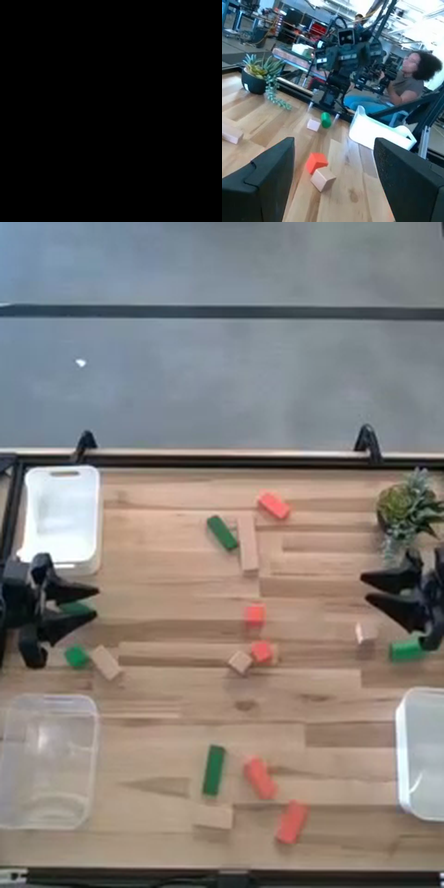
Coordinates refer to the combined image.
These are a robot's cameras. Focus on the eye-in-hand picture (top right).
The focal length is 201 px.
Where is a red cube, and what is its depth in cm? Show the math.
Pixel: (317, 161)
Opposite edges: (306, 167), (325, 155)
Size in the image = √((325 - 306)² + (167 - 155)²) = 22 px
Real size ≈ 4.5 cm
Depth = focal length × real size / size in the image = 201 × 4.5 / 22 = 41.1 cm
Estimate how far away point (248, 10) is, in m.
4.432
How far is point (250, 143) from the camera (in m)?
0.404
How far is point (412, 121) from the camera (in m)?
0.799
